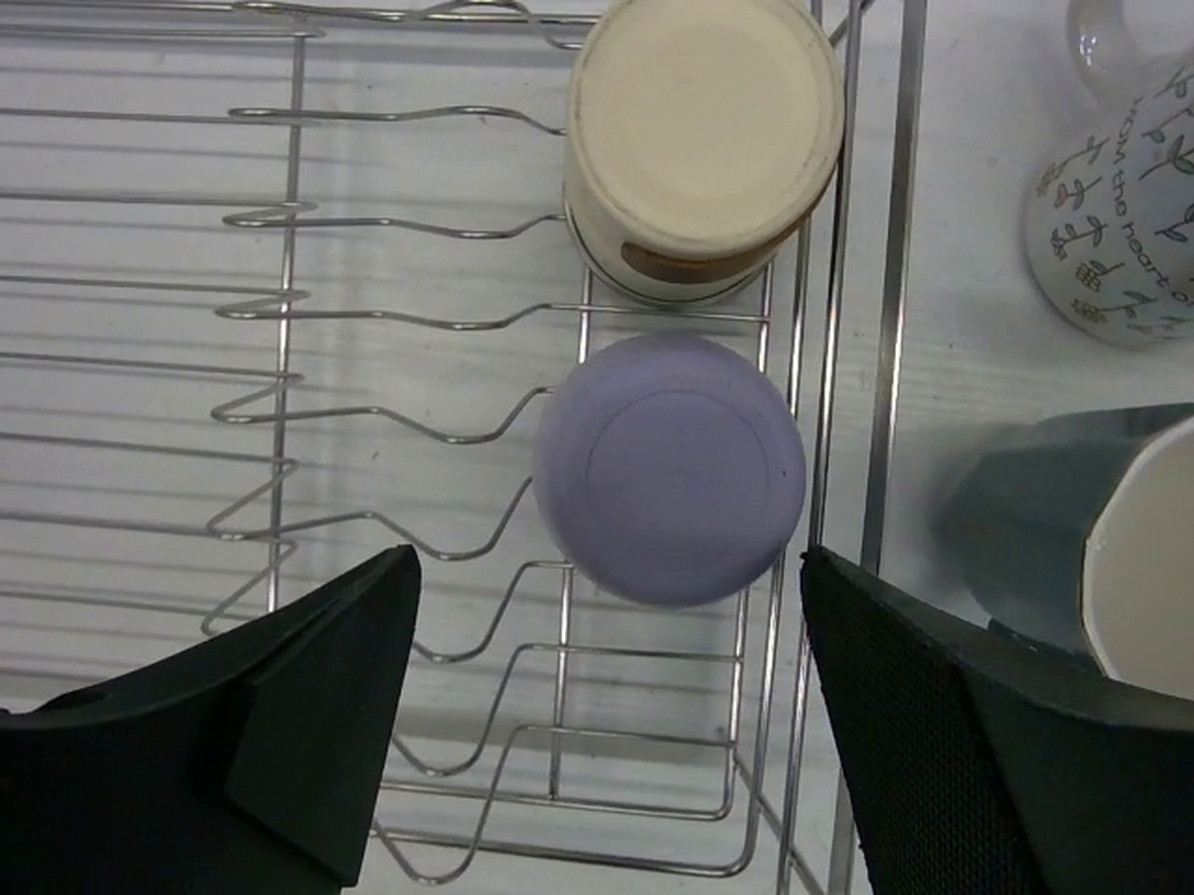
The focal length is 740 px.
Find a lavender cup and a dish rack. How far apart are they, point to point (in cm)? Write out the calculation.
Lavender cup: pixel (668, 452), depth ≈ 14.7 cm
Dish rack: pixel (301, 299), depth ≈ 28.7 cm
Difference across the image ≈ 14.7 cm
Depth difference = 28.7 - 14.7 = 14.0 cm
Distance = sqrt(difference across the image^2 + depth difference^2) = sqrt(14.7^2 + 14.0^2) = 20.3 cm
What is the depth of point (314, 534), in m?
0.29
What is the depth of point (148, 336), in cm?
29.2
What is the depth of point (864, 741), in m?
0.12
